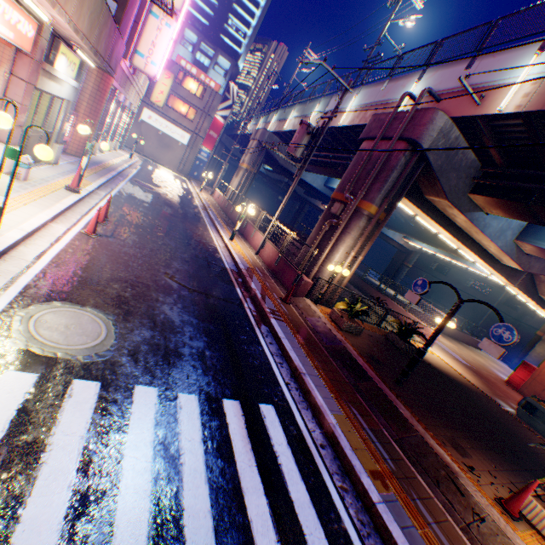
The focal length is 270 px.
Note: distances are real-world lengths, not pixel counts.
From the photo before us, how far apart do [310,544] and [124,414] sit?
112 inches

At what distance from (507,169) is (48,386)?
15934 mm

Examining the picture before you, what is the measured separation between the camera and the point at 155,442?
3506mm

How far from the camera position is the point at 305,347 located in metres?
7.91

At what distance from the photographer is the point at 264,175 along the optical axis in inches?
2303

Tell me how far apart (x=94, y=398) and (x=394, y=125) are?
14100 millimetres

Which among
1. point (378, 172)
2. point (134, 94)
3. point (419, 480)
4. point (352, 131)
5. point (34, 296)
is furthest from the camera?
point (134, 94)

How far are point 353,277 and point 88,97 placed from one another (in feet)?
70.2

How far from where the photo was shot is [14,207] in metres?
6.55

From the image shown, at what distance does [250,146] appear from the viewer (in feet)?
104

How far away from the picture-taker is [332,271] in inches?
505

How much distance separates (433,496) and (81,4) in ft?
40.4

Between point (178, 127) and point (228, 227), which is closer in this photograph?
point (228, 227)

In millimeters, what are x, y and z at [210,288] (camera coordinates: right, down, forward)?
(-1990, 508, 8781)

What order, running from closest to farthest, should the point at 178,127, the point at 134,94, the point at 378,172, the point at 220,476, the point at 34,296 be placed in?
1. the point at 220,476
2. the point at 34,296
3. the point at 378,172
4. the point at 134,94
5. the point at 178,127

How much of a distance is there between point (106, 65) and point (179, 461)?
12078 mm

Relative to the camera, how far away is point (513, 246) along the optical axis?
51.0 ft

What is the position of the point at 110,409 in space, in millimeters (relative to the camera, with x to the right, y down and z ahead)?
(-2137, 1801, 3590)

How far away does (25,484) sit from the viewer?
2.55m

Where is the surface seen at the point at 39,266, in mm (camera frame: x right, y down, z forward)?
(-4641, -127, 5430)

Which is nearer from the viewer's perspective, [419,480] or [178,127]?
[419,480]

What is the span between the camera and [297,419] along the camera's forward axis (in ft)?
17.4

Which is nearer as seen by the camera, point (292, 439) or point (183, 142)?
point (292, 439)
